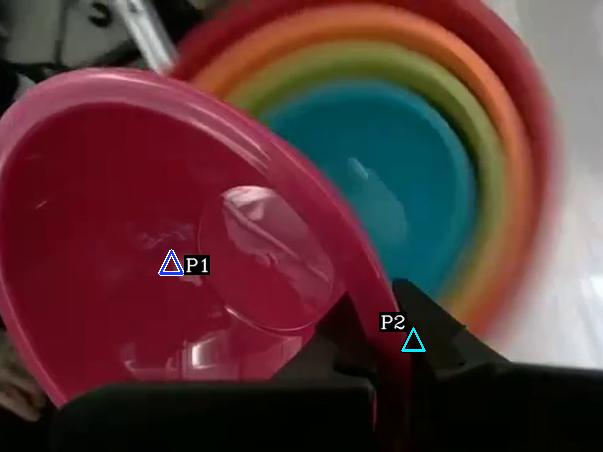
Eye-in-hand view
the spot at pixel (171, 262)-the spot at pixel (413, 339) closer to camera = the spot at pixel (413, 339)
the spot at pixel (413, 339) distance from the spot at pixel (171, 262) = 10.2 centimeters
